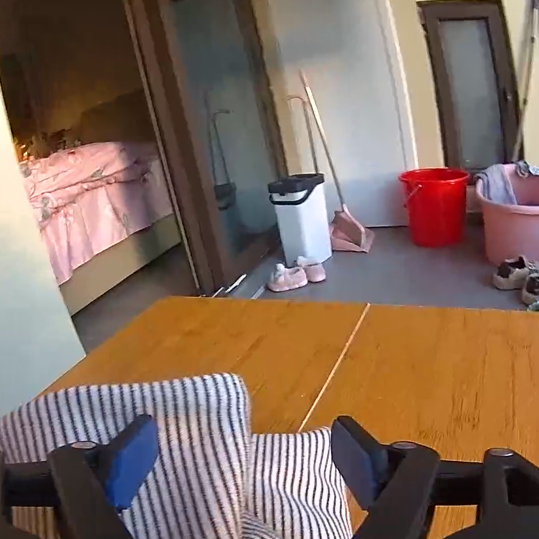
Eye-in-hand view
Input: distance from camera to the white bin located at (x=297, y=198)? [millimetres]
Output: Estimated at 1768 millimetres.
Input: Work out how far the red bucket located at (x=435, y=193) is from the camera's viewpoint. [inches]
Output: 68.0 inches, roughly.
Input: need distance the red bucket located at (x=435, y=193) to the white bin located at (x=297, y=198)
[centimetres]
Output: They're about 61.5 centimetres apart.
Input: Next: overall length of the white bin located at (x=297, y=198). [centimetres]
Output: 34.9 centimetres.
